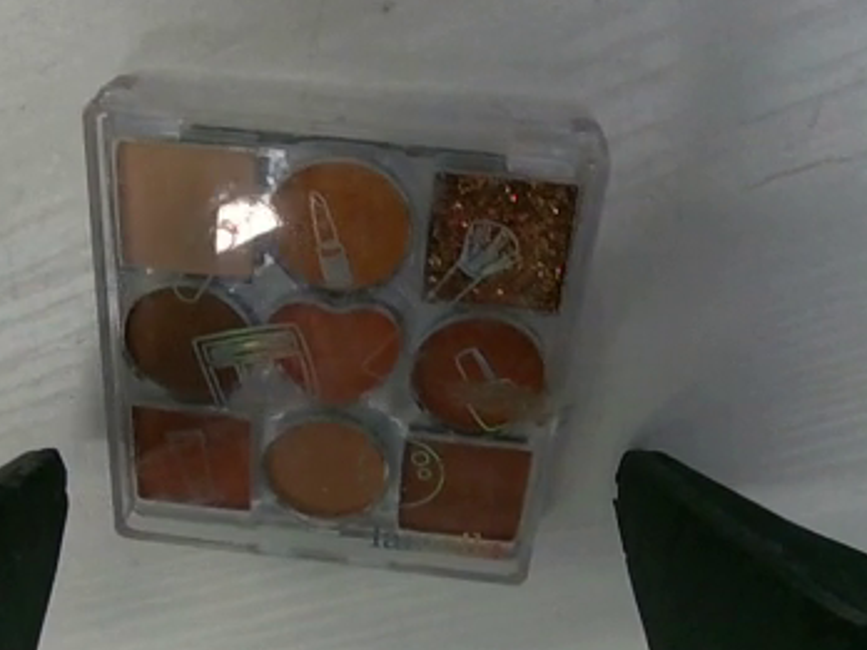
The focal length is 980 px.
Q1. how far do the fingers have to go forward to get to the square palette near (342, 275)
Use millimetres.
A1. 11 millimetres

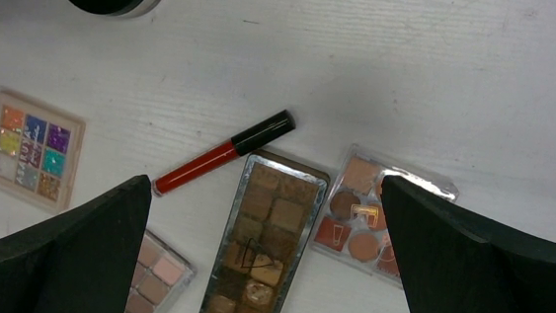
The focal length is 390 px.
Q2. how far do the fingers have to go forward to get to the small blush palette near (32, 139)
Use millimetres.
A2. 94 millimetres

